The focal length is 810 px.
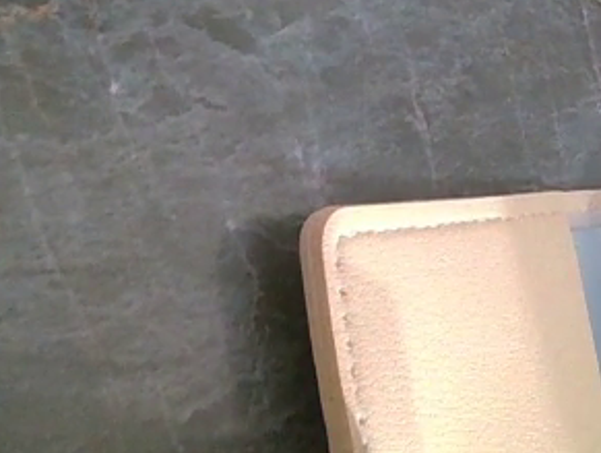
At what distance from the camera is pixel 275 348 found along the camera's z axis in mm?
99

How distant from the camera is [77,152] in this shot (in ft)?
0.28

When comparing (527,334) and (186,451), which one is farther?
(527,334)

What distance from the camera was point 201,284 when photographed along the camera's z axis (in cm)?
9.4

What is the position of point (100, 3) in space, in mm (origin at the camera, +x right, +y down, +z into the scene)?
(-22, -24, 90)

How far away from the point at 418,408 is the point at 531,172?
4.9 cm

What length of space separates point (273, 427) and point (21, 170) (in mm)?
41

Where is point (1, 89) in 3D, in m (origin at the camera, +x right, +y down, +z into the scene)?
(-0.030, -0.014, 0.083)

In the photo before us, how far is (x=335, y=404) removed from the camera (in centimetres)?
9.4

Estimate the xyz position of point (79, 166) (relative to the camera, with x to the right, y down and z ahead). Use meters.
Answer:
(-0.023, -0.006, 0.087)

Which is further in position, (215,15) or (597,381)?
(597,381)

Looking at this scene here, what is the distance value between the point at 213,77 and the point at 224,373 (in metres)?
0.04

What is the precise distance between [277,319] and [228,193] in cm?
1.6

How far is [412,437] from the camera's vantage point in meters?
0.10

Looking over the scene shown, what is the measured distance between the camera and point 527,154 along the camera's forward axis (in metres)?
0.13

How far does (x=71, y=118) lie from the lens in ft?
0.28

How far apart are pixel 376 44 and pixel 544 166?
0.04 metres

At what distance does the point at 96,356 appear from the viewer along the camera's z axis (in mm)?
86

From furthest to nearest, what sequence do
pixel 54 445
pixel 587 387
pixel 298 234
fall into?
pixel 587 387 > pixel 298 234 > pixel 54 445

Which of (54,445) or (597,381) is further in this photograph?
(597,381)

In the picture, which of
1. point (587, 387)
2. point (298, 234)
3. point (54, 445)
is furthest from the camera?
point (587, 387)

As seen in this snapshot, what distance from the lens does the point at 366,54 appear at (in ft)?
0.37
